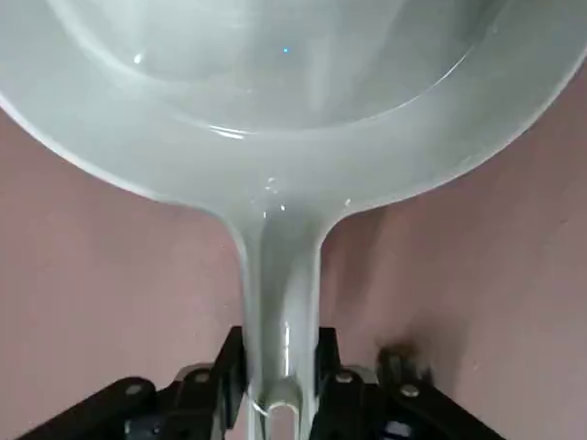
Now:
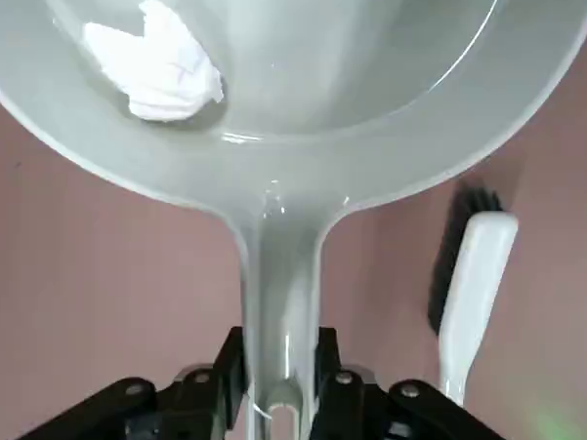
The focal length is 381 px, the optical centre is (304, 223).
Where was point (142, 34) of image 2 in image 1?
out of view
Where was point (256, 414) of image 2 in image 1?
moved
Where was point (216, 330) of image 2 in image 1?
out of view
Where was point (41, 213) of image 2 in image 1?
out of view
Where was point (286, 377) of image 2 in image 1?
moved
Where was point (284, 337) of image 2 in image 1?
moved
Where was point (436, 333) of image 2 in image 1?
out of view
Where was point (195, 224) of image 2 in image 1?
[25, 415]
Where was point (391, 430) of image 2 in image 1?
on the gripper
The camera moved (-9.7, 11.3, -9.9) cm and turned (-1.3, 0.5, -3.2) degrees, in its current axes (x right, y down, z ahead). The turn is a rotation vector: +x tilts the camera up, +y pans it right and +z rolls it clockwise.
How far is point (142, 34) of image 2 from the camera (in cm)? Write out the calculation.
In image 1: out of view, so can't triangulate
Estimated depth ~ 16.3 cm
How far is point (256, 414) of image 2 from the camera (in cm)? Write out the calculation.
In image 1: it moved, so can't triangulate
Estimated depth ~ 13.7 cm
